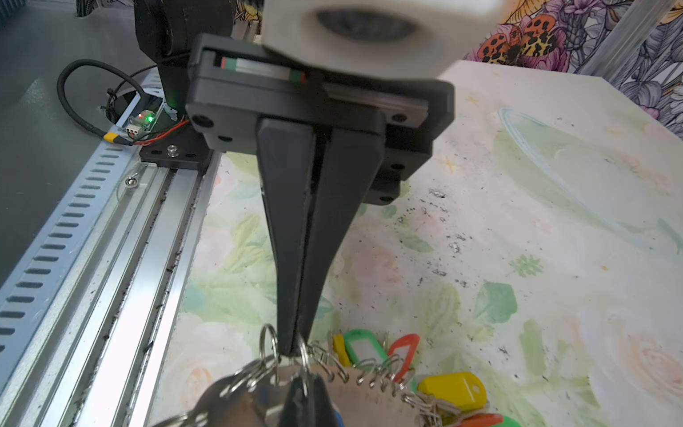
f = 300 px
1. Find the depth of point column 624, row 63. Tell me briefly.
27.3 in or so.
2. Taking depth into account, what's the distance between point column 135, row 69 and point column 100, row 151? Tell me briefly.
Approximately 6.7 in.
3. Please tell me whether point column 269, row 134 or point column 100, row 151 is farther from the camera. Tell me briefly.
Looks like point column 100, row 151.
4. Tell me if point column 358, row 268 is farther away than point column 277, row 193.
yes
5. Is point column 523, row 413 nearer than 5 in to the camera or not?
no
